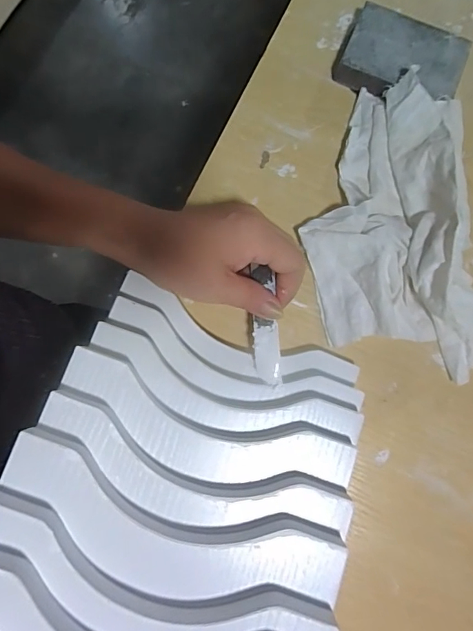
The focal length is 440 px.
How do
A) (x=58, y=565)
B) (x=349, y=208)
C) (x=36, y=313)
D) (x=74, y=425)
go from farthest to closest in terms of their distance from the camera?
(x=36, y=313) → (x=349, y=208) → (x=74, y=425) → (x=58, y=565)

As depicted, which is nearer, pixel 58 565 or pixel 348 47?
pixel 58 565

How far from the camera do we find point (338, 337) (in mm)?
341

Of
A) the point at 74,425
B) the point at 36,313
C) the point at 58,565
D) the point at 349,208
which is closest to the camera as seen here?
the point at 58,565

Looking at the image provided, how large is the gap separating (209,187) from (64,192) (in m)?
0.13

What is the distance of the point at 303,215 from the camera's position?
359mm

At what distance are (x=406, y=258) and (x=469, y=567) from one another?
0.757ft

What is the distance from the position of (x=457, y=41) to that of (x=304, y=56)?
0.13 metres

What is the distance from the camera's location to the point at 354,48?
34.5 cm

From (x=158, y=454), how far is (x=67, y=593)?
7.9 cm

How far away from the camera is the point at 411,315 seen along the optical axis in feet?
1.15

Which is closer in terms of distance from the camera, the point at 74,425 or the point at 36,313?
the point at 74,425

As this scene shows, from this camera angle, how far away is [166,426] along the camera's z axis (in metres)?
0.29

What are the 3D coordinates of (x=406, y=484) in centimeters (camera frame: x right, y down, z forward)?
(12.8, 12.4, 34.5)

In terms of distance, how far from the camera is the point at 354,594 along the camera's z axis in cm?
33.7

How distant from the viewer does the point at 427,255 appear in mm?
311

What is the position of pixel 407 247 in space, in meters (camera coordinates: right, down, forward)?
(0.131, -0.054, 0.330)

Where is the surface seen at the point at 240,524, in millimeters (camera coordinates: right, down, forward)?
(2, 118, 266)

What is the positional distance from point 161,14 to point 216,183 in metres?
1.32

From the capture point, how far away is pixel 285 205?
36.0 centimetres

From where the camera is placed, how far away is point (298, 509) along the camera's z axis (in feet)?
0.88

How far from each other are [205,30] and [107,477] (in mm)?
1475
